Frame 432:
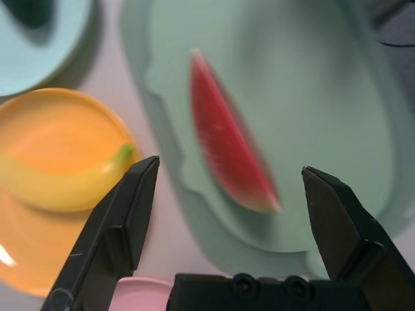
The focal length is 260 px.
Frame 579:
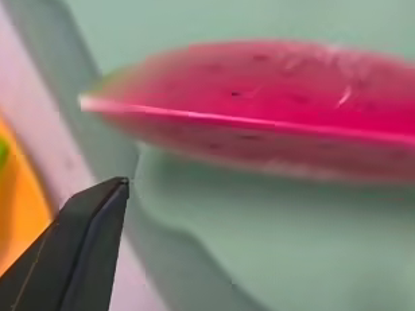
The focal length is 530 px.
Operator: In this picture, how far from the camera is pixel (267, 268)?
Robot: 8.3 inches
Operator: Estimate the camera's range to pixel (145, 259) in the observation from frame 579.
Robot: 8.5 inches
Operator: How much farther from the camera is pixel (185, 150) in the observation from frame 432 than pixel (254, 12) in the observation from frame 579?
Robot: 1.9 inches
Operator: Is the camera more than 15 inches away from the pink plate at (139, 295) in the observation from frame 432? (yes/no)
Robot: no
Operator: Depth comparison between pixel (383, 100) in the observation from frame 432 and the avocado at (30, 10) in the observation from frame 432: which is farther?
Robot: the avocado at (30, 10) in the observation from frame 432
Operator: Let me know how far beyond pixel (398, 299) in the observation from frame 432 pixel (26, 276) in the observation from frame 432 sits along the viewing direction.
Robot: 7.1 inches
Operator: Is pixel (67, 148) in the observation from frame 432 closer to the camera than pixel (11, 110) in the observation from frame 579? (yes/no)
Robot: no
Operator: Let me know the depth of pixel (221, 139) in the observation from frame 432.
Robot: 9.3 inches
